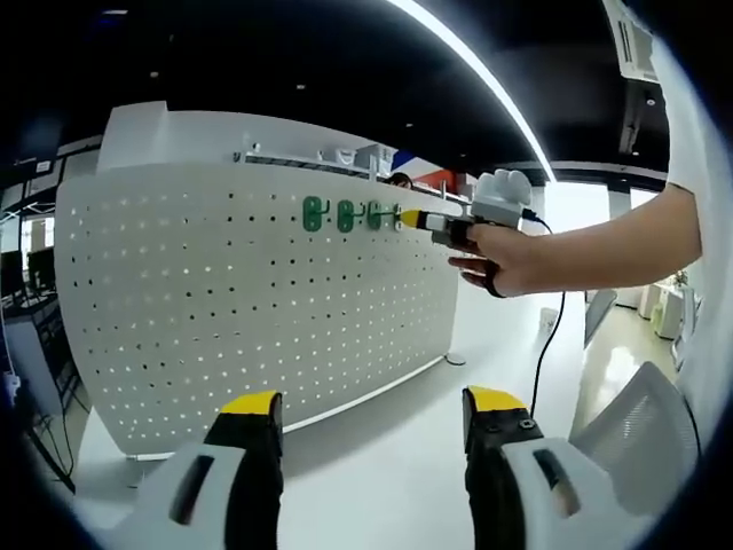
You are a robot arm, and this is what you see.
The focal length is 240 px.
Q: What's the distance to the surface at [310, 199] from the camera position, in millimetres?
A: 283
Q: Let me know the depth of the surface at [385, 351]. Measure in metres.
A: 0.420
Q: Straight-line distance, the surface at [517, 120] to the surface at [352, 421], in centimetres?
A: 328.2
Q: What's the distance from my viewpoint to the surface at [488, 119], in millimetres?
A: 2638
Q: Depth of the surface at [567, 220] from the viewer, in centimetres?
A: 383.9
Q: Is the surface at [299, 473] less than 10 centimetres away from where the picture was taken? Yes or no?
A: no
